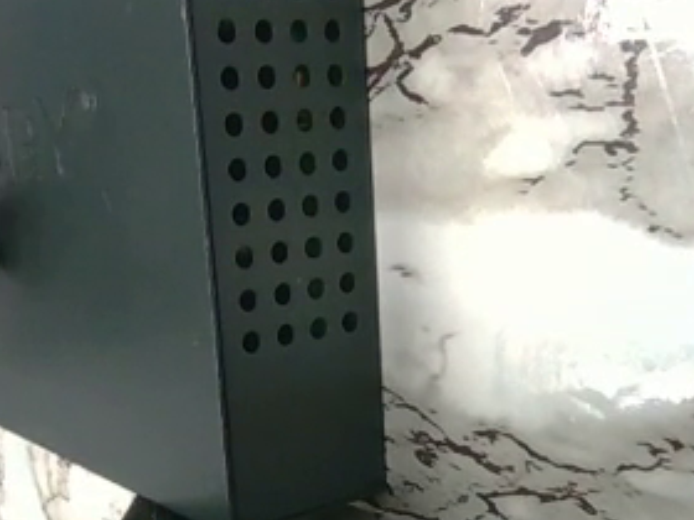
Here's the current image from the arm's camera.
Input: Tell me the distance from the camera to the box near (53, 162).
[A] 58 millimeters
[B] 89 millimeters
[C] 38 millimeters
[D] 136 millimeters
Output: [D] 136 millimeters
Input: how far the spot at pixel (430, 283) from the box near (53, 162)
[A] 56 millimeters
[B] 35 millimeters
Output: [A] 56 millimeters
Input: Report the depth value at the spot at pixel (90, 224).
[A] 213 millimeters
[B] 580 millimeters
[C] 129 millimeters
[D] 352 millimeters
Output: [C] 129 millimeters
Input: What's the difference between how far the spot at pixel (430, 283) is and how far the spot at pixel (615, 211) is from the camera in millimetres?
Output: 20 millimeters
Input: Is distance camera to the spot at pixel (363, 18) smaller than 90 millimeters?
[A] Yes
[B] No
Output: [B] No
Input: Check which of the spot at pixel (65, 258) and the spot at pixel (663, 194) is farther from the camera.
[A] the spot at pixel (663, 194)
[B] the spot at pixel (65, 258)
Output: [B] the spot at pixel (65, 258)
